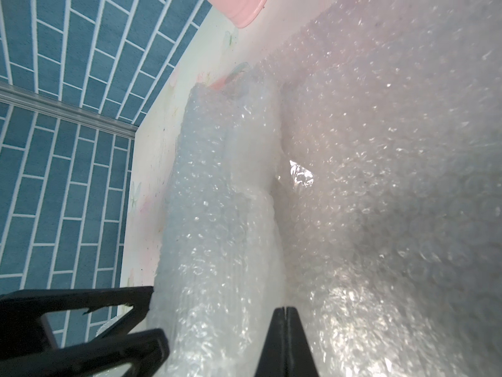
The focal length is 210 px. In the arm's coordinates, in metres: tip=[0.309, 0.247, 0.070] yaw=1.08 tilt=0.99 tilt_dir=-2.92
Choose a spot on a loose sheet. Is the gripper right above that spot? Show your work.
Loose sheet: at (433, 163)
Where the gripper would land: (343, 296)
Error right in the image ≈ 0.055 m
Error up in the image ≈ 0.068 m
Image right, in the arm's axes = (cos(yaw), sin(yaw)) = (cos(1.08), sin(1.08)) = (0.471, 0.882)
Image up, in the arm's axes = (-sin(yaw), cos(yaw)) = (-0.882, 0.471)
Move = error right × image right + error up × image up = 0.055 × (0.471, 0.882) + 0.068 × (-0.882, 0.471) = (-0.034, 0.081) m
Target = tip + move = (0.309, 0.247) + (-0.034, 0.081) = (0.275, 0.328) m
Length of the move = √((-0.034)² + 0.081²) = 0.088 m
Lined up (within 0.02 m)? 0.088 ≥ 0.02, so no
